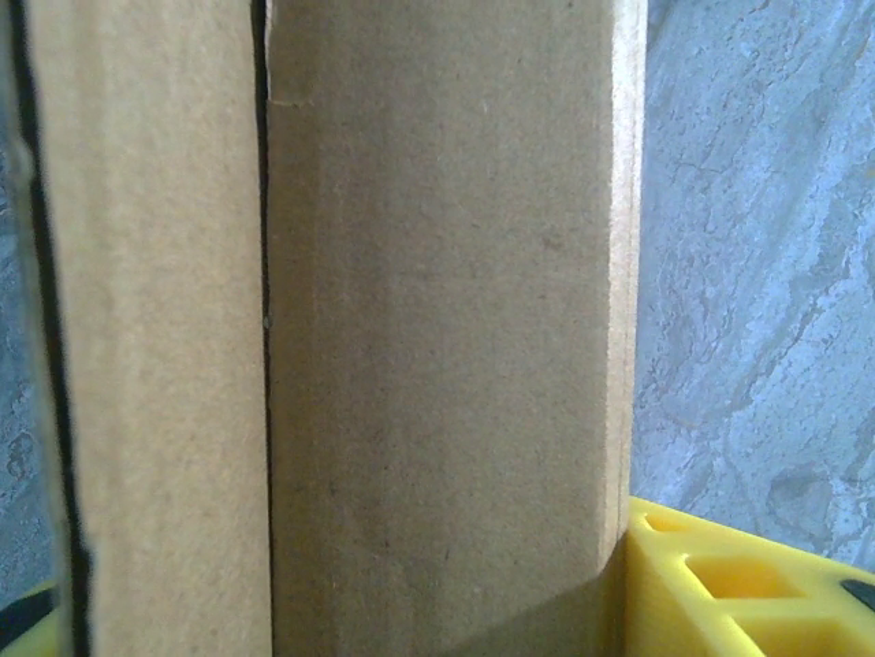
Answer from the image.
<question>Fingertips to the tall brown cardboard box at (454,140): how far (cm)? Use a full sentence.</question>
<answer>The distance separating the tall brown cardboard box from the fingertips is 6.4 cm.</answer>
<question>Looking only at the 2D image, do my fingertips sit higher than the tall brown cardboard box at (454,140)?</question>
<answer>No.</answer>
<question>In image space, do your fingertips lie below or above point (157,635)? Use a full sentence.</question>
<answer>The fingertips appear above point (157,635) in the image.</answer>
